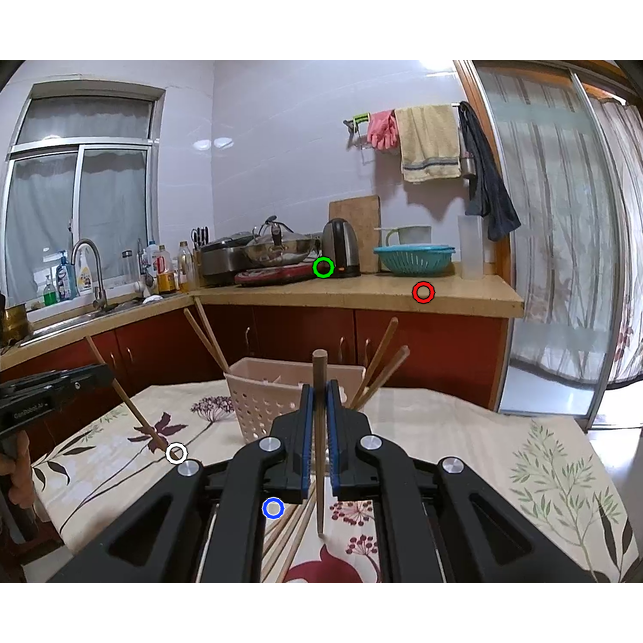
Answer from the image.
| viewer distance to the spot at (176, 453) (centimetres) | 36.4 |
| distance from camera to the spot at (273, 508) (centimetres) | 26.9 |
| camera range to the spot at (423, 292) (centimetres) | 58.9 |
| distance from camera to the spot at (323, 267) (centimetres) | 103.5 |
